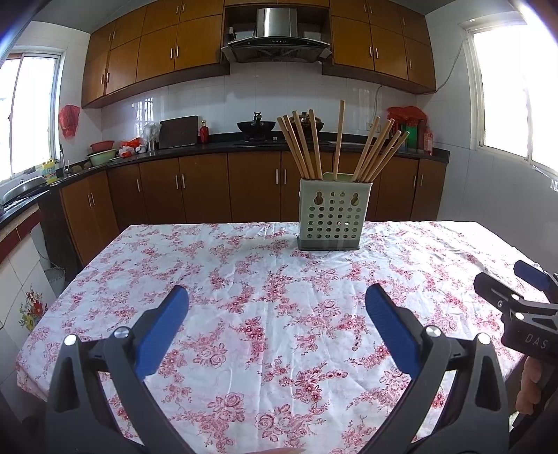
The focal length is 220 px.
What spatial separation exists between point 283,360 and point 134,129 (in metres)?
2.53

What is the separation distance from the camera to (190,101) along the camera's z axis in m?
1.72

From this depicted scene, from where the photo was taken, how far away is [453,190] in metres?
1.44

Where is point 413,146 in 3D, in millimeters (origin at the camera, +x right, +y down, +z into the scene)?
(1357, -815, 1713)

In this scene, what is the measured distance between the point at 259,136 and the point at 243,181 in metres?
0.41

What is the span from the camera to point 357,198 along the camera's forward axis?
374 mm

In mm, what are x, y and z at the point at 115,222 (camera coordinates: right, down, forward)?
(-1493, -46, 1565)

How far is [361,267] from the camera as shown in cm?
36.5

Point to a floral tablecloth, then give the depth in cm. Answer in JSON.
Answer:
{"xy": [265, 314], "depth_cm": 27.0}

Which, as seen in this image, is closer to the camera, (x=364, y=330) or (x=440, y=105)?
(x=364, y=330)

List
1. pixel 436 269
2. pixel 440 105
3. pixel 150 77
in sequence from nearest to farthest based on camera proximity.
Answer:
1. pixel 436 269
2. pixel 150 77
3. pixel 440 105

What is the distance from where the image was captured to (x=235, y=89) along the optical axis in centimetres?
170.1

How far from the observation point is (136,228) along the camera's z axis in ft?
1.67

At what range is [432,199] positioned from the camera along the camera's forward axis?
161.2 cm

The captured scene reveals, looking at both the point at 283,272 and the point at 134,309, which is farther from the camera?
the point at 283,272

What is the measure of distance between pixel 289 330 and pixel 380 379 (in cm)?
12.9

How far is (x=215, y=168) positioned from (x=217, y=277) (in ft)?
4.20

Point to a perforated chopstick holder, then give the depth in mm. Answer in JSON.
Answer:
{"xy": [331, 216], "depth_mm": 395}

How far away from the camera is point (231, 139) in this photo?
1.88m
